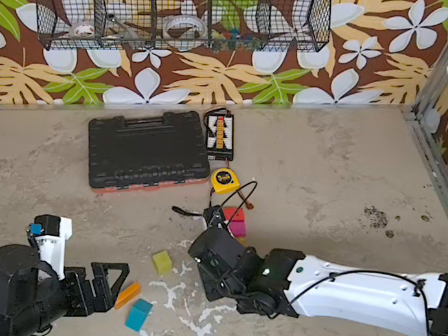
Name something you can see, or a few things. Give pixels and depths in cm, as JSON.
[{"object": "lime cube block", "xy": [162, 261], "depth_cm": 93.6}, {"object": "black tool case", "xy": [168, 151], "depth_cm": 109.2}, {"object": "small black bit holder", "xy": [219, 123], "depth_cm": 116.8}, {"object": "teal block", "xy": [139, 312], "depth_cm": 87.1}]
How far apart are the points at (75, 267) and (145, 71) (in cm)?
57.8
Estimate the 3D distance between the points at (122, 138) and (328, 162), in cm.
49.2
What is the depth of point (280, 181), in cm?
108.8
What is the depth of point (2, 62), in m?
1.155
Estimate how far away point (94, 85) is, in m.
1.221
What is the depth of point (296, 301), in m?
0.587
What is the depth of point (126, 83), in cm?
121.8
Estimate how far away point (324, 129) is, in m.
1.190
